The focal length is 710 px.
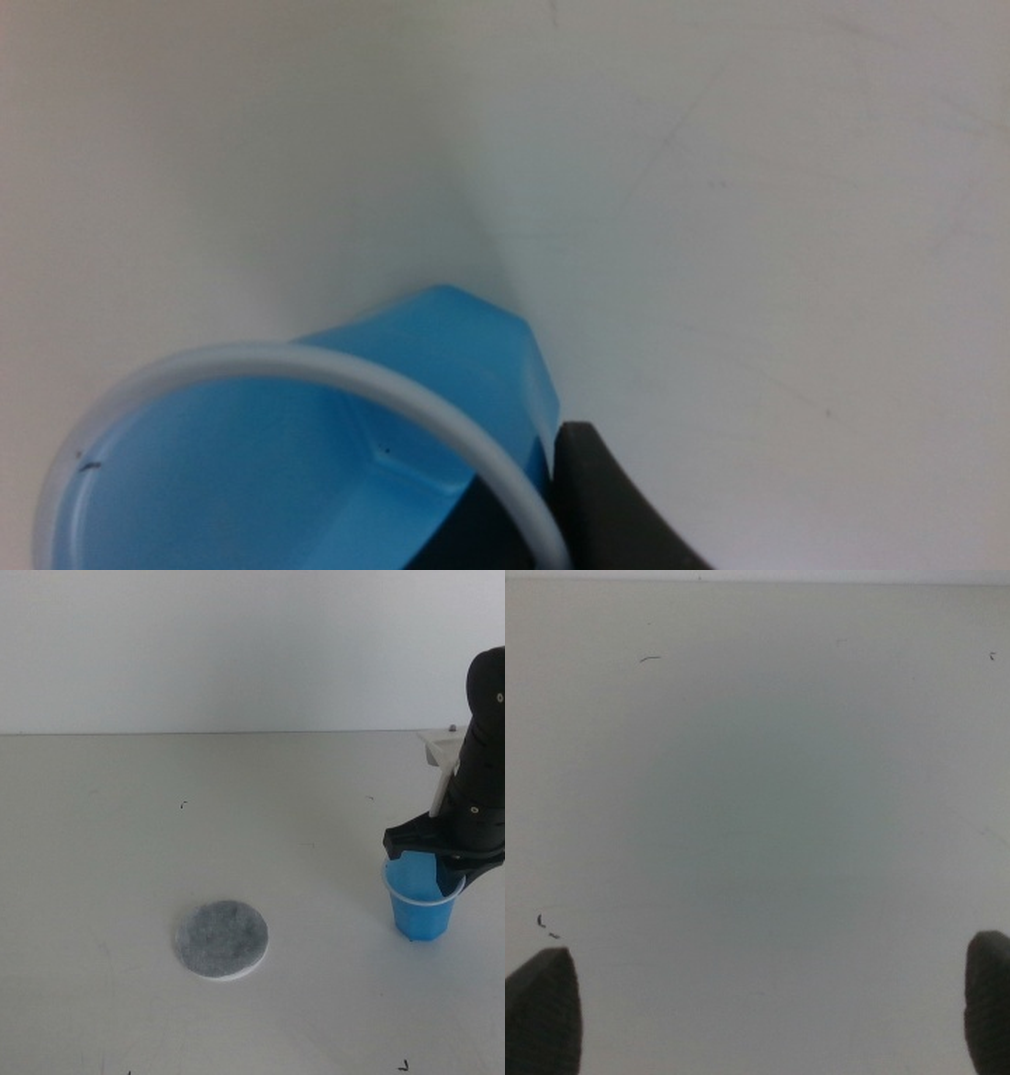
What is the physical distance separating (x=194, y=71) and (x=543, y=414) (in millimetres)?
103

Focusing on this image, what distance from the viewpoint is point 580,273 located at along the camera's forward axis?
0.16 metres

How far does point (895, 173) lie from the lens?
15.2cm

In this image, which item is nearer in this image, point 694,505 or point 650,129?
point 650,129

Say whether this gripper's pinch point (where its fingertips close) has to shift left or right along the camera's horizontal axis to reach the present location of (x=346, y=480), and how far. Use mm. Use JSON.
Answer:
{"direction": "left", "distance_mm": 41}

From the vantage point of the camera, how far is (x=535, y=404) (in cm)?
15.9

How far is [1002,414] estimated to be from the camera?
0.539 feet

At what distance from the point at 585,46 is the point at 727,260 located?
55 millimetres

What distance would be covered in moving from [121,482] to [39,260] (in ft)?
0.17

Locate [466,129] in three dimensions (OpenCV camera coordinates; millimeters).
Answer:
(-8, -32, 150)

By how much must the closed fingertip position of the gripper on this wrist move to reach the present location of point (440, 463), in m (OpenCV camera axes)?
(-0.021, 0.009, 0.043)

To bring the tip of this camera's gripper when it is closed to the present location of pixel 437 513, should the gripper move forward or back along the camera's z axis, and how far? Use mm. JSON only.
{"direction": "back", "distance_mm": 33}

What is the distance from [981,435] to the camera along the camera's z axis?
0.17 m

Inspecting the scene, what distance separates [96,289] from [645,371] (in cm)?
12.4

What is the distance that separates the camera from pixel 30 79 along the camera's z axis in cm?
14.8

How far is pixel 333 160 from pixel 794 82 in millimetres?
96

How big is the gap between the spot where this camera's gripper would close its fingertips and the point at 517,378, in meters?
0.04

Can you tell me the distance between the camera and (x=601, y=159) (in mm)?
151

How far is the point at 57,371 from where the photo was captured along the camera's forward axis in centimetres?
16.5

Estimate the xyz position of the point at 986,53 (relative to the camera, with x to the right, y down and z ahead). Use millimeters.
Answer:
(97, -46, 143)

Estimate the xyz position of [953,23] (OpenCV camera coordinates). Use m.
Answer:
(0.089, -0.051, 0.141)

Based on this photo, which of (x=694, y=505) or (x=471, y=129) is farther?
(x=694, y=505)

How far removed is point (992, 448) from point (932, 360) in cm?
2.8

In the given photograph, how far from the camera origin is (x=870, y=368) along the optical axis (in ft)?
0.53
